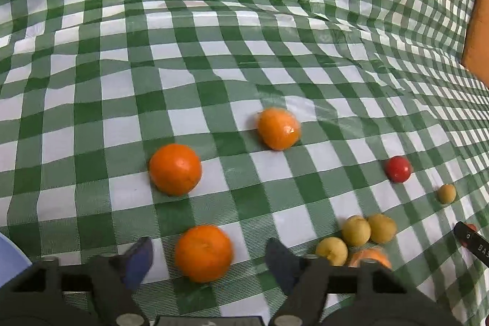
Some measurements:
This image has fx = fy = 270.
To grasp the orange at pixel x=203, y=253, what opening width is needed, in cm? Roughly 3.8 cm.
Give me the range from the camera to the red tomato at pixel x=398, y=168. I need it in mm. Approximately 235 mm.
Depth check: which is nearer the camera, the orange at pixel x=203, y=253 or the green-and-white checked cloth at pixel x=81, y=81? The orange is nearer the lens.
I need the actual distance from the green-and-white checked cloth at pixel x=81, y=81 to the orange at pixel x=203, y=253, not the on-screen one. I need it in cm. 20.9 cm
